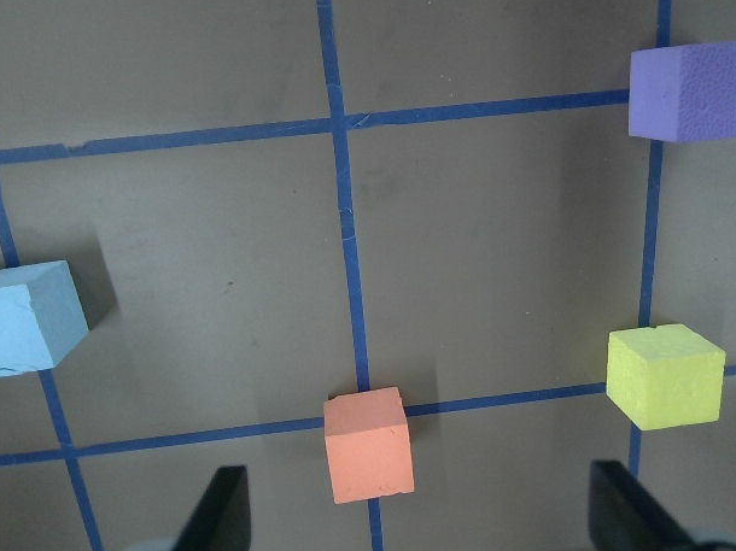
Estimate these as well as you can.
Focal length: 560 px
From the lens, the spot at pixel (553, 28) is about 39.0 centimetres away.
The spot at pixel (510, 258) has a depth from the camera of 44.0 centimetres.
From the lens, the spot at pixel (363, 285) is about 43.7 centimetres away.
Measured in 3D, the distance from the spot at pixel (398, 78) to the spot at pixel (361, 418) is 25.0 centimetres.
